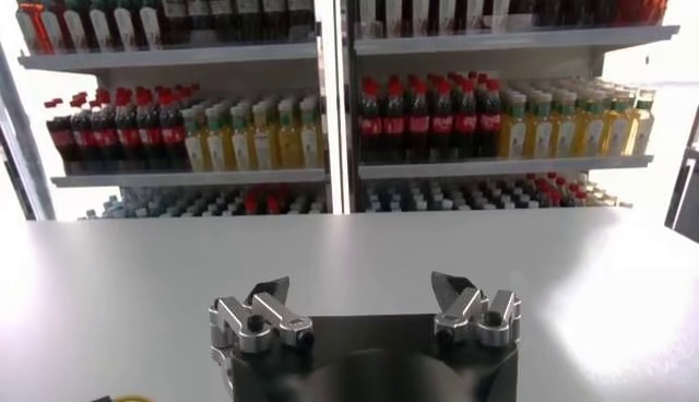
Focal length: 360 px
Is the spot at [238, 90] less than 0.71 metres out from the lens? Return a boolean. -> false
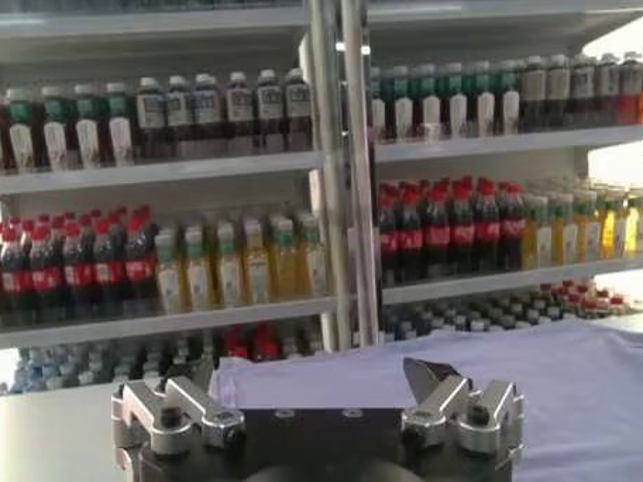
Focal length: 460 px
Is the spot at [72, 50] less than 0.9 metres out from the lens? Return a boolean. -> false
